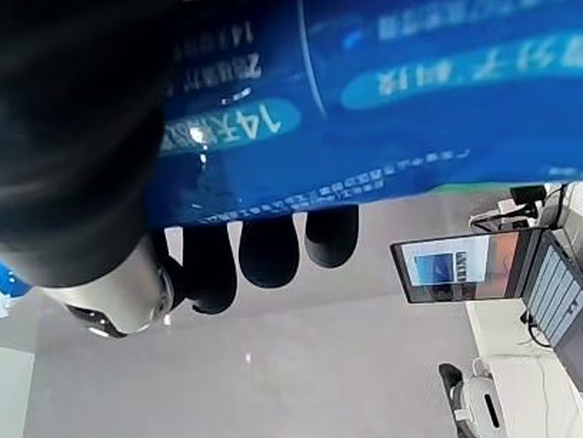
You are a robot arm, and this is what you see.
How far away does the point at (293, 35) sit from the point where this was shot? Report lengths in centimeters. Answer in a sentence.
Along the camera's viewing axis, the point at (293, 35) is 8.4 centimeters out.
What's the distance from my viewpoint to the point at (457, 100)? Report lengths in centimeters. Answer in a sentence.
The distance from the camera to the point at (457, 100) is 8.7 centimeters.
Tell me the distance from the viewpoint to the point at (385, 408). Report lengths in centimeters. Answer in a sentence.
From the lens, the point at (385, 408) is about 131.6 centimeters away.
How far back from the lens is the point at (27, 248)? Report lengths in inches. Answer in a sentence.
The point at (27, 248) has a depth from the camera of 2.7 inches.
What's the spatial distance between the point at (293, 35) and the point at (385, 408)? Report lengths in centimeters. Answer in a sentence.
The distance separating the point at (293, 35) and the point at (385, 408) is roughly 139.0 centimeters.
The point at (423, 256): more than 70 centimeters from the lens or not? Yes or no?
yes
